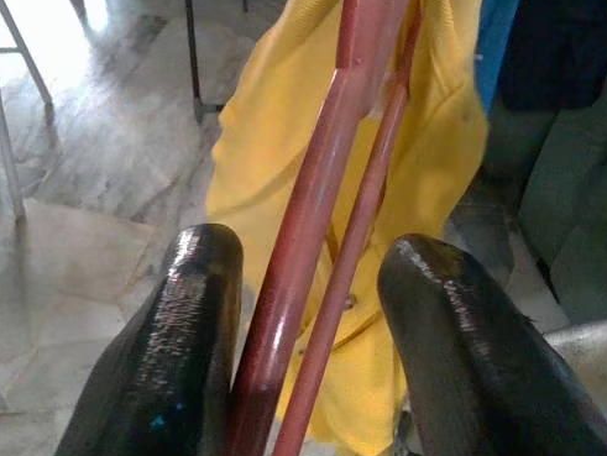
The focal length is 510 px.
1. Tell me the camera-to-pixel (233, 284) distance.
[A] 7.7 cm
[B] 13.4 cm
A
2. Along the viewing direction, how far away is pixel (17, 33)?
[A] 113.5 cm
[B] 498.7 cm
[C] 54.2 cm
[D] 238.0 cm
A
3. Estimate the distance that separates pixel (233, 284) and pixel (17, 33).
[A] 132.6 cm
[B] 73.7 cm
A
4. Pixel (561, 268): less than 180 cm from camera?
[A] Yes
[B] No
A
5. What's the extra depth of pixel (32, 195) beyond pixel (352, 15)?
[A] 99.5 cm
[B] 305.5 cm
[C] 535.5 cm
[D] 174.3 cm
A
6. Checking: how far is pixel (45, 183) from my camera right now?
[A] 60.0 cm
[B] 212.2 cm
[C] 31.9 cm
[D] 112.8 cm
D
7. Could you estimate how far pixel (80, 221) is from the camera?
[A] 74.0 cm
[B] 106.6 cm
B
